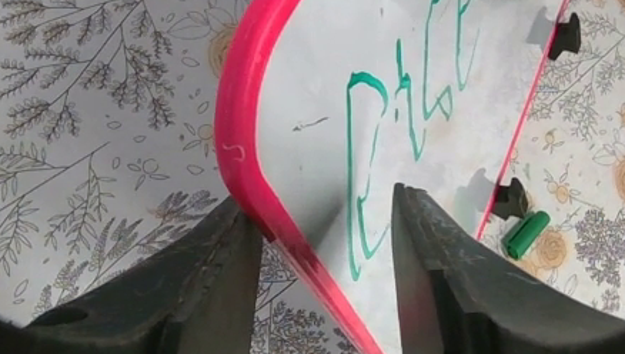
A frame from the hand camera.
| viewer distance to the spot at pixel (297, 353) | 14.0 in. |
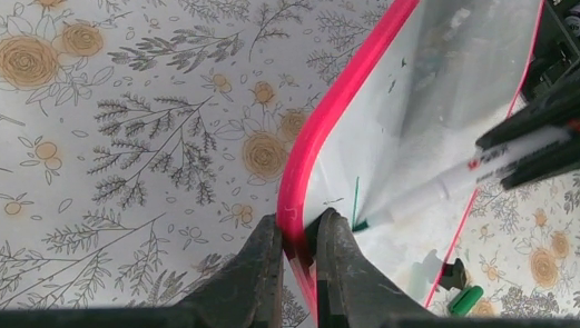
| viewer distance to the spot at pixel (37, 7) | 13.7 in. |
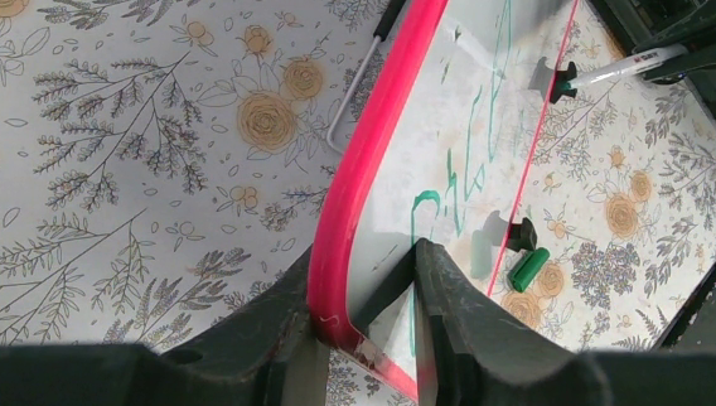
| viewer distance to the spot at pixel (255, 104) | 13.8 in. |
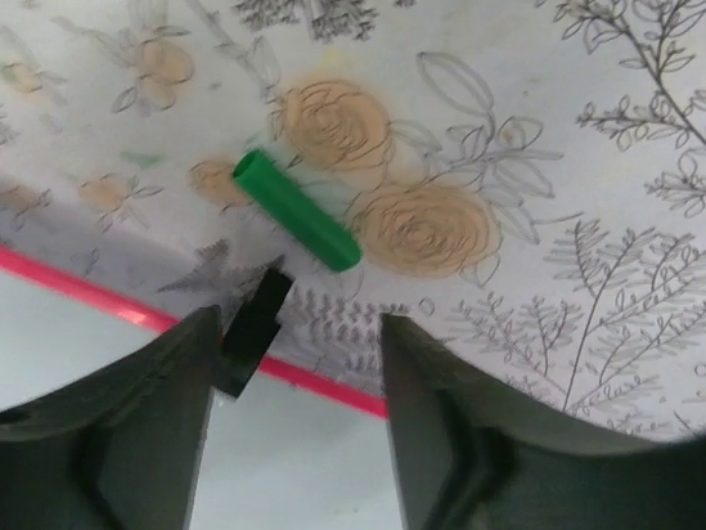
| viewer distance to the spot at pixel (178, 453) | 4.6 in. |
